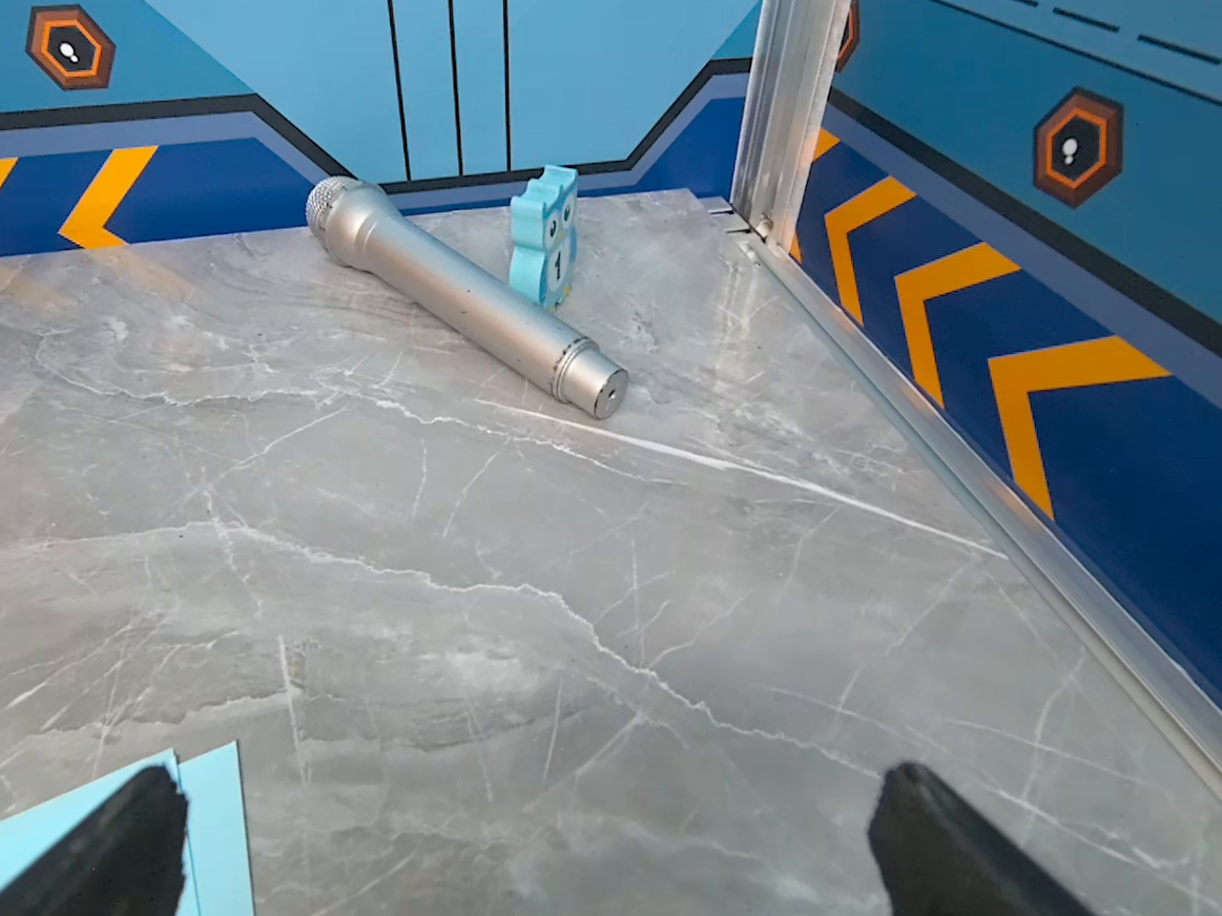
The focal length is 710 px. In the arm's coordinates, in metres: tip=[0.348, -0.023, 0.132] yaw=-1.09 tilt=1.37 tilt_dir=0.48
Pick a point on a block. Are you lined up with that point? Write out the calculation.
Block: pixel (550, 236)
Spot straight below the gripper: below the picture
Gap right in the picture ≈ 0.006 m
Gap up in the picture ≈ 0.298 m
Picture right, in the arm's axes = (cos(yaw), sin(yaw)) = (cos(-1.09), sin(-1.09)) = (0.462, -0.887)
Picture up, in the arm's axes = (-sin(yaw), cos(yaw)) = (0.887, 0.462)
Move = gap right × picture right + gap up × picture up = 0.006 × (0.462, -0.887) + 0.298 × (0.887, 0.462) = (0.267, 0.132) m
Goal = tip + move = (0.348, -0.023) + (0.267, 0.132) = (0.615, 0.109) m
Distance to move = √(0.267² + 0.132²) = 0.298 m
Lined up (within 0.02 m)? 0.298 ≥ 0.02, so no
